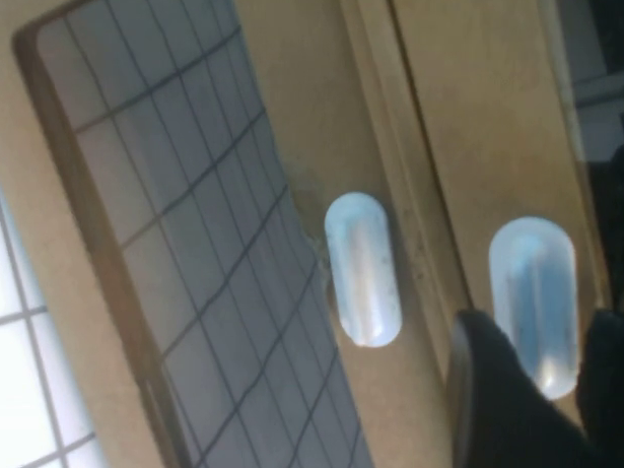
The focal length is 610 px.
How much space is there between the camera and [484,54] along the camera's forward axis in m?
0.124

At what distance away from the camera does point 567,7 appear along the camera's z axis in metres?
0.122

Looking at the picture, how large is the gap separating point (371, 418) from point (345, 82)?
0.089 metres

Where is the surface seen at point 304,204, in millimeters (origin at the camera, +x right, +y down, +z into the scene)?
(-2, -8, 158)

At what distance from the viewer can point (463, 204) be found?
135 millimetres

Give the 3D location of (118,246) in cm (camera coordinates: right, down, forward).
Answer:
(-6.2, 0.4, 19.7)

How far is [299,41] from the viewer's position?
0.477ft

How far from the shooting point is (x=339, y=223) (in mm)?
153

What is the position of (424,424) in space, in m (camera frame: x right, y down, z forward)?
(0.029, 0.050, 0.162)

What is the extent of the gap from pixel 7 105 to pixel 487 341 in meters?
0.162

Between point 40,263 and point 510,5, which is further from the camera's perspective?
point 40,263

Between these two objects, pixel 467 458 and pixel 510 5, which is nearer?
pixel 467 458

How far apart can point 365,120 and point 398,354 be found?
2.38 inches

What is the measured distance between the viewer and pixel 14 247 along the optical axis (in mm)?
206

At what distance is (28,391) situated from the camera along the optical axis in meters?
0.202

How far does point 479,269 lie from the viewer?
0.453 ft

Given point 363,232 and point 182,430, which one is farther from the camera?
point 182,430

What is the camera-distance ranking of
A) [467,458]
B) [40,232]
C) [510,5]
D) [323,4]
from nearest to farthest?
[467,458], [510,5], [323,4], [40,232]

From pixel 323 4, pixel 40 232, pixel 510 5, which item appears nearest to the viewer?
pixel 510 5

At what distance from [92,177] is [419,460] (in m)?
0.129

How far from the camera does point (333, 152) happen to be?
0.150 meters

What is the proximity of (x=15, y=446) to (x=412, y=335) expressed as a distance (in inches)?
5.22

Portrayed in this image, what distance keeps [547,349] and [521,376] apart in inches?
1.85
